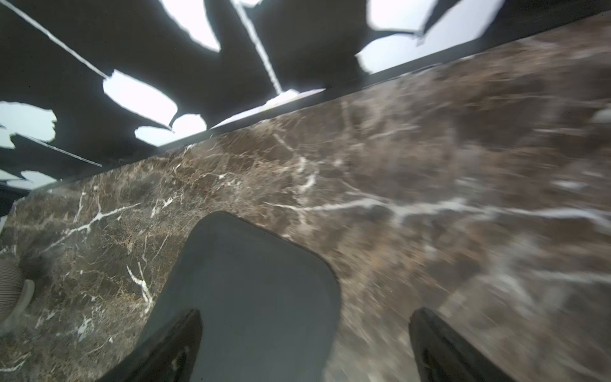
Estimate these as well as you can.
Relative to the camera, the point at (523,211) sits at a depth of 16 cm.
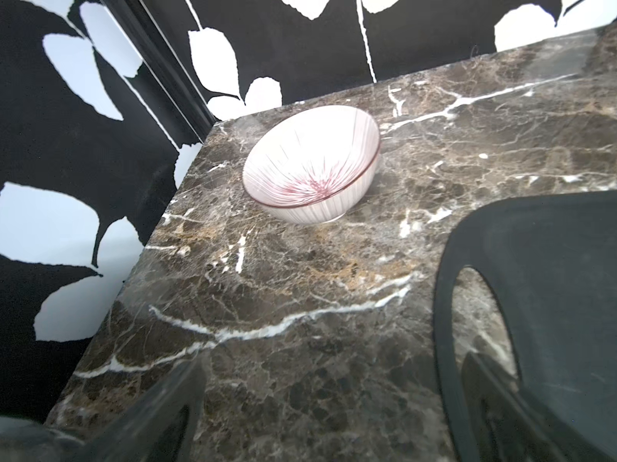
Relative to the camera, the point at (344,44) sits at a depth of 35 cm.
